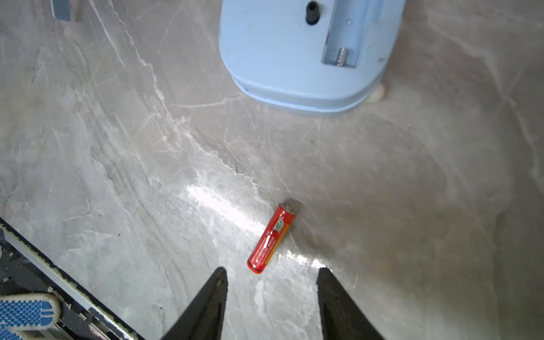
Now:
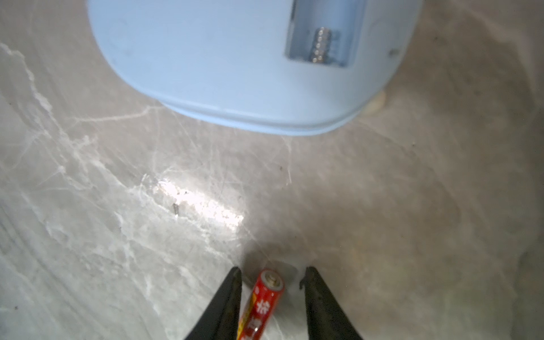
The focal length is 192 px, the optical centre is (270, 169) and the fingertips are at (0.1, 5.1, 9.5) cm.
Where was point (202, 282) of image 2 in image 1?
[249, 223]
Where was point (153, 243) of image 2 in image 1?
[218, 192]
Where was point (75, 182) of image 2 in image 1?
[171, 147]
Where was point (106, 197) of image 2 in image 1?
[191, 158]
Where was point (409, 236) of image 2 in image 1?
[406, 194]
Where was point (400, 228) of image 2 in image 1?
[399, 188]
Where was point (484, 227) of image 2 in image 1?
[466, 190]
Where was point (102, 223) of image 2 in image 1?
[185, 176]
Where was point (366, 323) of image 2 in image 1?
[371, 264]
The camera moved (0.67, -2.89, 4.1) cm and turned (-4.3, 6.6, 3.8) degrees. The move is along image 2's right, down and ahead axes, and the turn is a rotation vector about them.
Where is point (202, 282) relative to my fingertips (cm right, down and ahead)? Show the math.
Match in image 1: (249, 223)
Lens distortion: small
Corrected for the turn = (249, 223) rotated by (4.3, -6.6, -3.8) degrees = (230, 211)
Parallax in y = 211 - 282 = -71 px
Pixels from centre = 211 - 169 = 42 px
Depth = (focal length · move down - pixels from centre · move ahead) / parallax = (192 · (-2.89) - 42 · 4.1) / (-71) = (-554.88 - 172.2) / (-71) = -727.08 / (-71) = 10.2 cm
Right of the camera ≈ -3.7 cm
Down from the camera ≈ 5.6 cm
From the fingertips = (right, down, depth) - fingertips = (-3.7, 5.6, 10.2) - (0.1, 5.1, 9.5) = (-3.8, 0.5, 0.7) cm
Would the fingertips close on that exact spot? maybe
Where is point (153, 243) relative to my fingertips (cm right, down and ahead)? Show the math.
Match in image 1: (218, 192)
Lens distortion: small
Corrected for the turn = (218, 192) rotated by (4.3, -6.6, -3.8) degrees = (195, 182)
Parallax in y = 182 - 243 = -61 px
Pixels from centre = 182 - 169 = 13 px
Depth = (focal length · move down - pixels from centre · move ahead) / parallax = (192 · (-2.89) - 13 · 4.1) / (-61) = (-554.88 - 53.3) / (-61) = -608.18 / (-61) = 10.0 cm
Right of the camera ≈ -6.1 cm
Down from the camera ≈ 3.6 cm
From the fingertips = (right, down, depth) - fingertips = (-6.1, 3.6, 10.0) - (0.1, 5.1, 9.5) = (-6.2, -1.5, 0.5) cm
Would the fingertips close on that exact spot? no
